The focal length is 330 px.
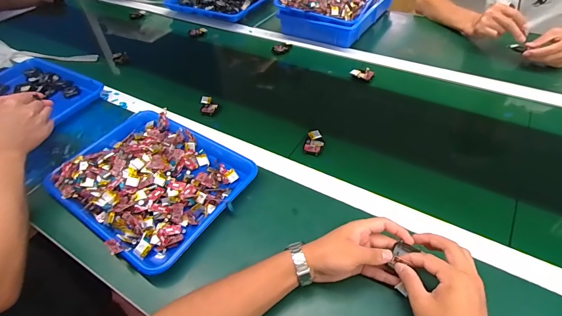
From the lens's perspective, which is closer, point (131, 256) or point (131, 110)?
point (131, 256)

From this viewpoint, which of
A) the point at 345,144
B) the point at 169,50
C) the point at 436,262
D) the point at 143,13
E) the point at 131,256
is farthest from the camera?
the point at 169,50

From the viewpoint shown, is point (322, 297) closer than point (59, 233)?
Yes

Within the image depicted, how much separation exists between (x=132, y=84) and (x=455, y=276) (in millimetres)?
1600

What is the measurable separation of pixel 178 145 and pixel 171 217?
0.533 feet

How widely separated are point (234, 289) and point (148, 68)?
1491 millimetres

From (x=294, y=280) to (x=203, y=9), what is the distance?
0.921 metres

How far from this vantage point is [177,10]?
1096 millimetres

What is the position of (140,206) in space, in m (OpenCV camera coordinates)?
(-0.228, 0.079, 0.530)

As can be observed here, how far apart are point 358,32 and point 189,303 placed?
2.534ft

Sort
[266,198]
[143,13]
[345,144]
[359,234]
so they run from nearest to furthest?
[359,234], [266,198], [345,144], [143,13]

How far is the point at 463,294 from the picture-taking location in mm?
345

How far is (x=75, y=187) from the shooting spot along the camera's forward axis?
547mm

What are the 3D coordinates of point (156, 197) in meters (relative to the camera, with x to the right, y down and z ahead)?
(-0.209, 0.066, 0.547)

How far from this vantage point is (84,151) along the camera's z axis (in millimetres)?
640

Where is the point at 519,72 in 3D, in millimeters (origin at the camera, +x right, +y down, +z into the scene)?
(575, -206, 784)

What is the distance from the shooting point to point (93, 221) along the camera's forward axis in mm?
534

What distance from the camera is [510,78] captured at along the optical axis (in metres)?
0.784

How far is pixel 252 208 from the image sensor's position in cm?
53.4

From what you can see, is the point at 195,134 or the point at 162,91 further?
the point at 162,91

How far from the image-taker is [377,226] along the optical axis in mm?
433

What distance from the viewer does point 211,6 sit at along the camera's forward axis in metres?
1.036

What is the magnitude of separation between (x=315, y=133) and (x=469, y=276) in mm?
362
